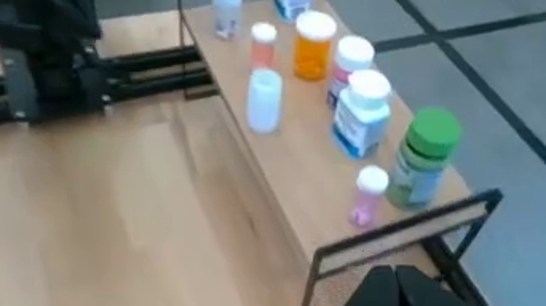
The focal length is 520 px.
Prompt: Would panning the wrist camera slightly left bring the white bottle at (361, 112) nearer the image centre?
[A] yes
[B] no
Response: B

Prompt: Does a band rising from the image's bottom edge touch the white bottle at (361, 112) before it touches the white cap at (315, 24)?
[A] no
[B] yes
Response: B

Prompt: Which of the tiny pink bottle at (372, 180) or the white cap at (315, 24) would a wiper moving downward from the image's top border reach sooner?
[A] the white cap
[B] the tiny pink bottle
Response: A

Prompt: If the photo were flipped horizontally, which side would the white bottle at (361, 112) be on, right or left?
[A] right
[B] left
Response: B

